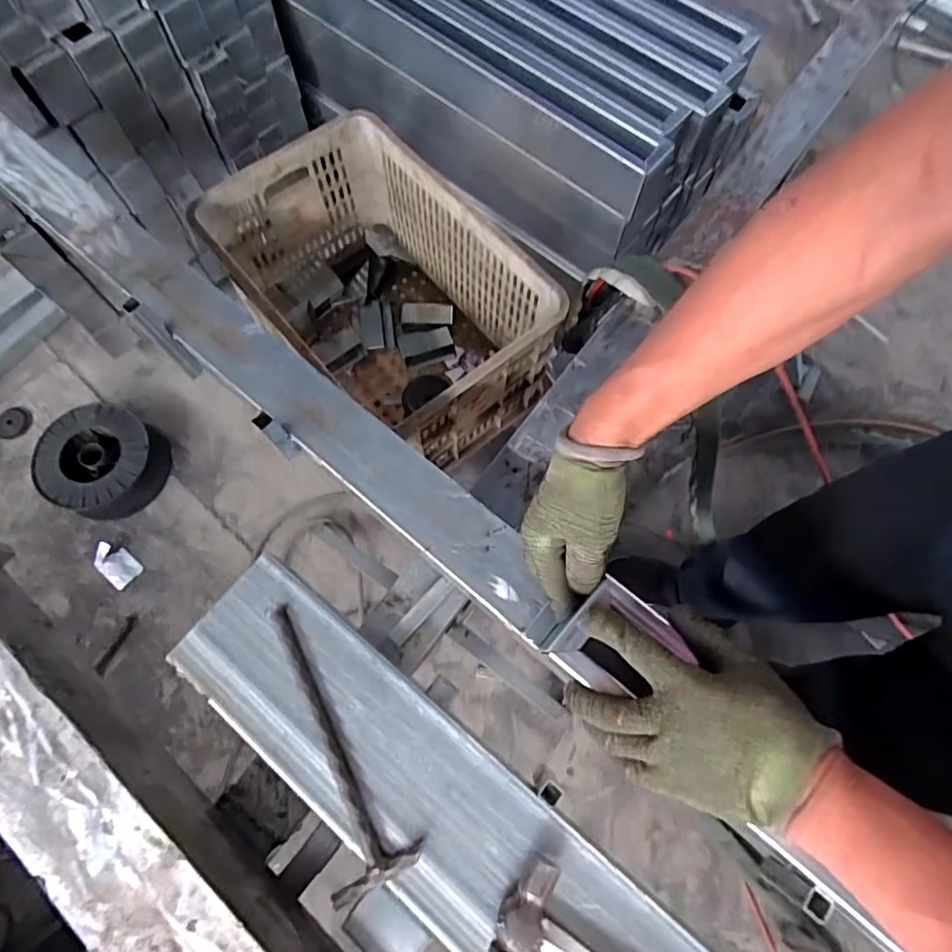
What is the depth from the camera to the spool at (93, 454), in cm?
132.9
